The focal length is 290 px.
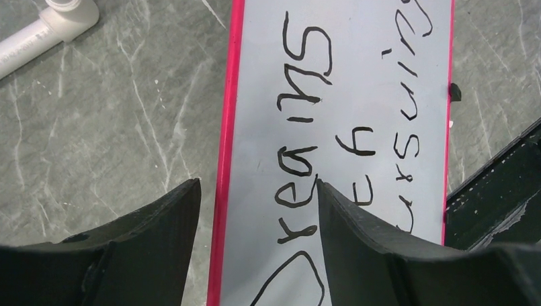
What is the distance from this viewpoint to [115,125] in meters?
0.318

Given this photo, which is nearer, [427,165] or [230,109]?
[230,109]

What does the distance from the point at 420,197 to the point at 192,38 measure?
0.303 meters

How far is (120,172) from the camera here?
12.47 inches

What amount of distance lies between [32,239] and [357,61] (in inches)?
14.39

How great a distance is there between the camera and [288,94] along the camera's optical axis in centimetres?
17.8

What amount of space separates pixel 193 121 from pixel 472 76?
365 millimetres

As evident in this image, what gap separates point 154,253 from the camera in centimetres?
9.1

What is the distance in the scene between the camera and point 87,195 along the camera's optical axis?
311 mm

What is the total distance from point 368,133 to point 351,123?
0.025 m

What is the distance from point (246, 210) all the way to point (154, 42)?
25.8 cm

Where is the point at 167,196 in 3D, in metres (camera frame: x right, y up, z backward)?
(-0.041, -0.018, -0.115)

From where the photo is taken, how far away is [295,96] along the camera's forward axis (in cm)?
18.2

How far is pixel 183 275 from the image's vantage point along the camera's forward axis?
11.9 cm

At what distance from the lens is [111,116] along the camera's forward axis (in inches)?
12.50

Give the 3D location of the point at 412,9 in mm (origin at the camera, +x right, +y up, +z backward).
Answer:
(140, 141, -283)

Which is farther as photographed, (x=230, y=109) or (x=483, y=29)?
(x=483, y=29)

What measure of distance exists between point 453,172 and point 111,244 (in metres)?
0.410

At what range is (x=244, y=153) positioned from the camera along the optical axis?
0.157 metres

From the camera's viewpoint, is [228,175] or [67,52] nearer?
[228,175]

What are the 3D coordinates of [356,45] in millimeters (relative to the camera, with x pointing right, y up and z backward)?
(66, 83, -223)

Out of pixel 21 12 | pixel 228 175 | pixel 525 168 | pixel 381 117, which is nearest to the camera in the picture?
pixel 228 175

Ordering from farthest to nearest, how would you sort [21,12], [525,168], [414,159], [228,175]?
[525,168], [21,12], [414,159], [228,175]
